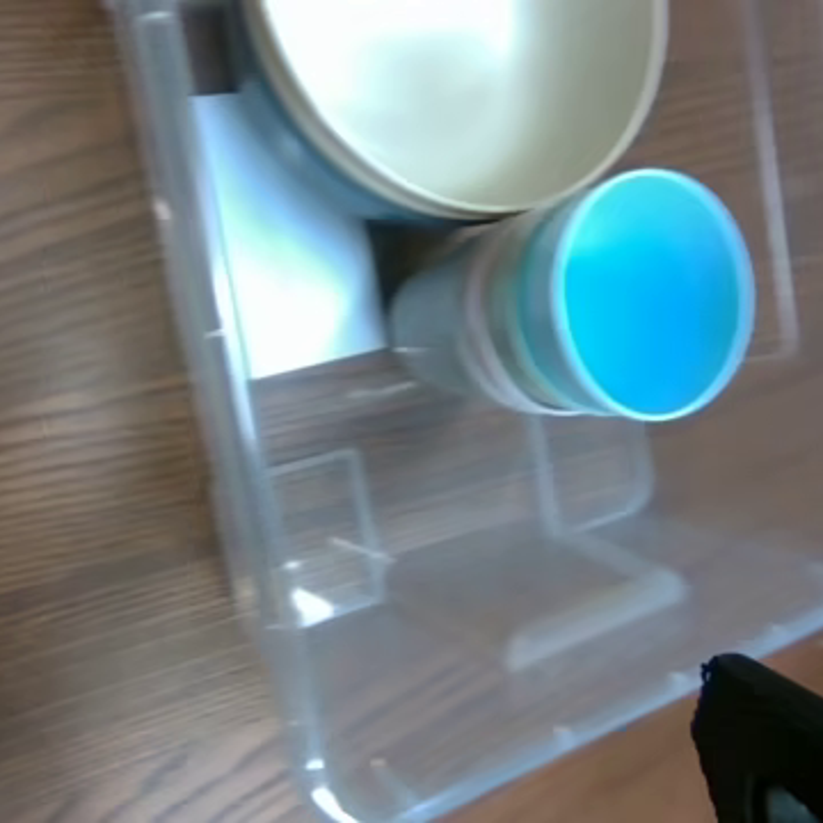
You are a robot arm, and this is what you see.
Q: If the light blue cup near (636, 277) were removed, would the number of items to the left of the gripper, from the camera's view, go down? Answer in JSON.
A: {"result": "no"}
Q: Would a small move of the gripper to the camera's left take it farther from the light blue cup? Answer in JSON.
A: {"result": "yes"}
